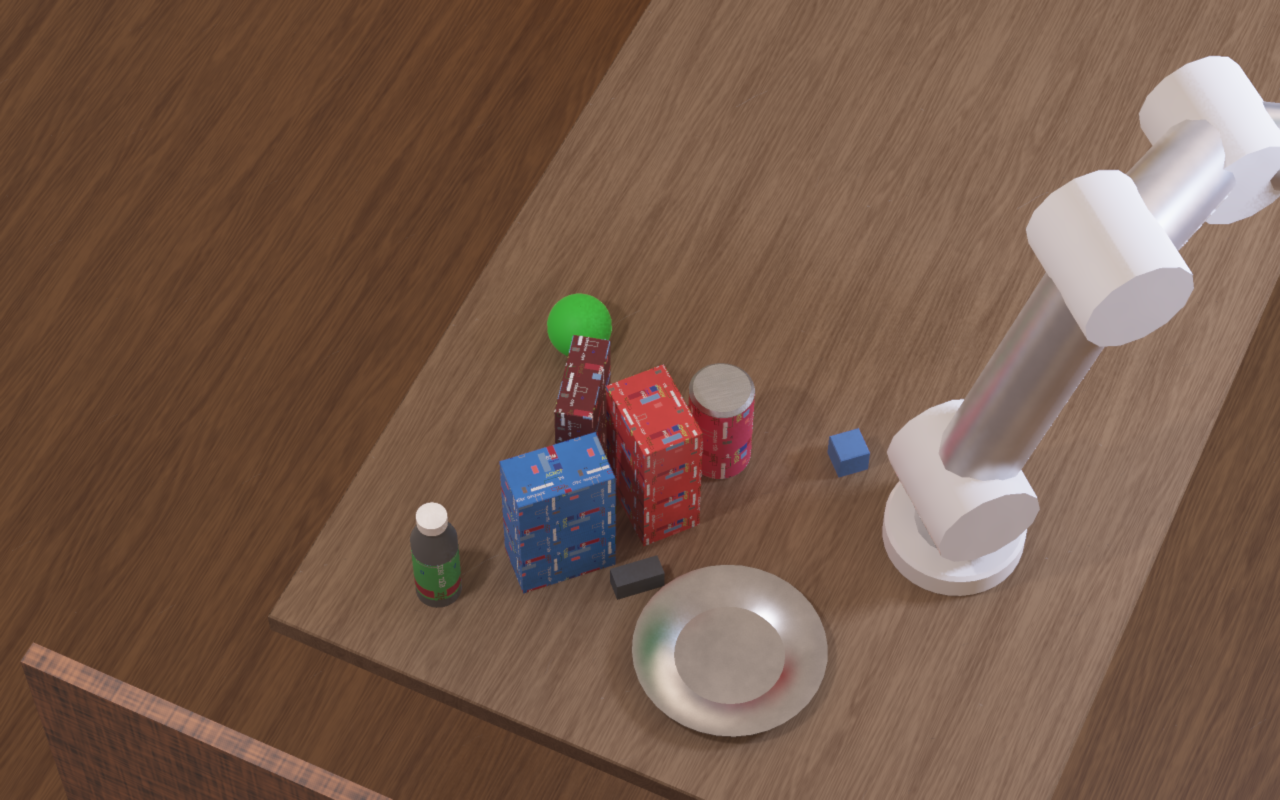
Now find how far the spot at <719, 685> is from the block at pixel <637, 577>. A rough figure will do. Spell it out.
Fourteen centimetres.
From the camera's point of view, which is nearer: the box at pixel <558, 512> or the spot at <131, 577>?
The box at pixel <558, 512>.
What depth would a depth sensor at the camera report for the bottle at pixel <435, 557>? A rough figure will do. Spell it out.
Two hundred eighty-nine centimetres.
What distance separates the can at pixel <723, 418> from the camera? A rough figure will do. Spell it out.
Two hundred ninety-six centimetres.
Looking at this photo, what's the depth of the block at pixel <637, 577>? A rough figure will do. Spell it out.
Two hundred ninety-six centimetres.
How distant is the spot at <758, 669> from the box at pixel <558, 512>? A rough figure will do. Spell it out.
Twenty-six centimetres.
How far off is the spot at <657, 573> from the can at pixel <723, 418>? A rough figure will do. Spell it out.
Seventeen centimetres.
